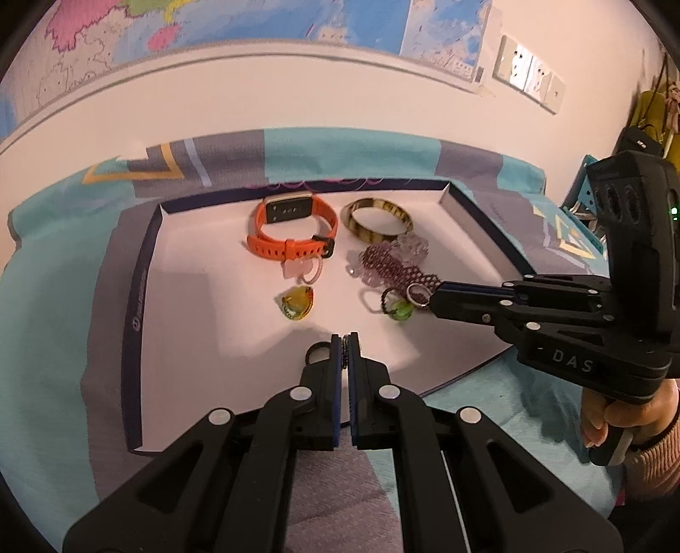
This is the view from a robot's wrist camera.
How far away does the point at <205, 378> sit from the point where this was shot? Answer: 122 millimetres
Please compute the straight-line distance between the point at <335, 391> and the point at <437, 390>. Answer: 89 millimetres
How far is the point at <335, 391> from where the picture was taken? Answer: 81 millimetres
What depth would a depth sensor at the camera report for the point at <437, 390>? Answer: 139 millimetres
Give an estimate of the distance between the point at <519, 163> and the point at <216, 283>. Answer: 575 millimetres
